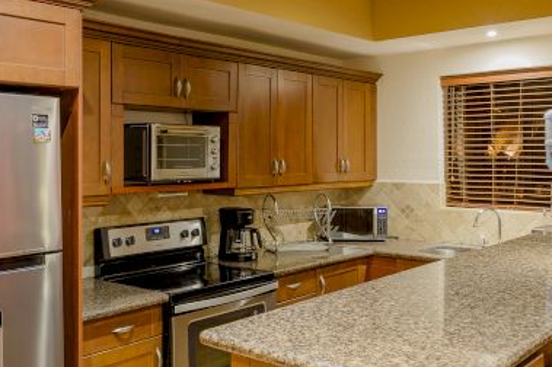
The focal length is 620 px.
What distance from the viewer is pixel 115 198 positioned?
131 inches

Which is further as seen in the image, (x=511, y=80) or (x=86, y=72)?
(x=511, y=80)

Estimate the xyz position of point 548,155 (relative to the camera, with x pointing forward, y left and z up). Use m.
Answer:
(3.99, -1.73, 0.18)

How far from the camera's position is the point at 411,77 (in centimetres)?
464

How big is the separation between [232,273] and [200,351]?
1.63 ft

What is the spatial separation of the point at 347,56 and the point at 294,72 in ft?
3.01

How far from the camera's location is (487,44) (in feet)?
14.0

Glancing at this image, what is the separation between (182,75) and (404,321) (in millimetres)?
1984

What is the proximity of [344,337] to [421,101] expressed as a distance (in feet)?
10.7

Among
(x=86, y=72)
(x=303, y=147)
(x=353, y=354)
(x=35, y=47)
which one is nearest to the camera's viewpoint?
(x=353, y=354)

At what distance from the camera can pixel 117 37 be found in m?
2.93

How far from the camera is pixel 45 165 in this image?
2.29 metres

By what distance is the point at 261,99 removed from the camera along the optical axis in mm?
3762

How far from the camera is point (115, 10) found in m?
3.14

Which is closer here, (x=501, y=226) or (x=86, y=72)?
(x=86, y=72)

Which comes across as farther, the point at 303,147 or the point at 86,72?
the point at 303,147

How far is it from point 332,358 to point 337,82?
3180 millimetres

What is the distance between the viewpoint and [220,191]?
146 inches

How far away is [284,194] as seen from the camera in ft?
14.4

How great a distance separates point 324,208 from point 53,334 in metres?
2.65

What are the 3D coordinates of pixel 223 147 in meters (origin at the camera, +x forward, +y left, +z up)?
(3.57, 0.30, 0.21)

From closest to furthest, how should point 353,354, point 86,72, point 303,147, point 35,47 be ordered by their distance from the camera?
point 353,354 → point 35,47 → point 86,72 → point 303,147

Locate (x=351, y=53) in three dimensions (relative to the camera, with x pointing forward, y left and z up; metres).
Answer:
(4.64, -0.57, 0.98)
